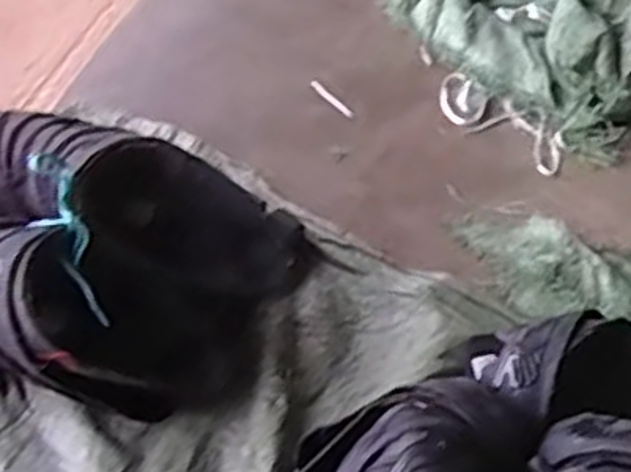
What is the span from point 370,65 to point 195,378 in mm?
765

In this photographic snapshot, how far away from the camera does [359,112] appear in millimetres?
1465

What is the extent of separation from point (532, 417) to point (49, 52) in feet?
3.46

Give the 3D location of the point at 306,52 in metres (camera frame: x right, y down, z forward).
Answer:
(-0.016, -0.318, 1.567)

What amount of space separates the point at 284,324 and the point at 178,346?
18.0cm

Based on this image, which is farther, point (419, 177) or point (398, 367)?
point (419, 177)

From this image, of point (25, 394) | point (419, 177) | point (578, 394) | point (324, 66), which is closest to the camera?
point (578, 394)

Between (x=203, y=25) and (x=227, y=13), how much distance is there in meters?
0.06

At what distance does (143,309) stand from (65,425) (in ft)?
0.49

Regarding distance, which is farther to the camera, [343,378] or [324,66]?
[324,66]

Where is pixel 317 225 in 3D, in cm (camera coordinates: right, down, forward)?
(0.3, -1.4, 124.8)

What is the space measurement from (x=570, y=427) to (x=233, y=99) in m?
0.80

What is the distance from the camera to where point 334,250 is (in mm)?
1215

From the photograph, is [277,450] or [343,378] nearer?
[277,450]

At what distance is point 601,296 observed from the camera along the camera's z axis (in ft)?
3.74

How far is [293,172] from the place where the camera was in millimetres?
1374

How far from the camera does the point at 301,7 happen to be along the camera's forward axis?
5.524 ft

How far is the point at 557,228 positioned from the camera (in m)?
1.22

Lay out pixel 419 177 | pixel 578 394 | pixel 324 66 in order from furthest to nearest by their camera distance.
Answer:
pixel 324 66 → pixel 419 177 → pixel 578 394

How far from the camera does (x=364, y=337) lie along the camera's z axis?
111.6 cm

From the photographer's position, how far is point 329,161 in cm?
139.5

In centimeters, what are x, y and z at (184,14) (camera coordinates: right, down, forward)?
(-22.8, -39.2, 162.6)

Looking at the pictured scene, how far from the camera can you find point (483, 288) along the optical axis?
118.5 centimetres
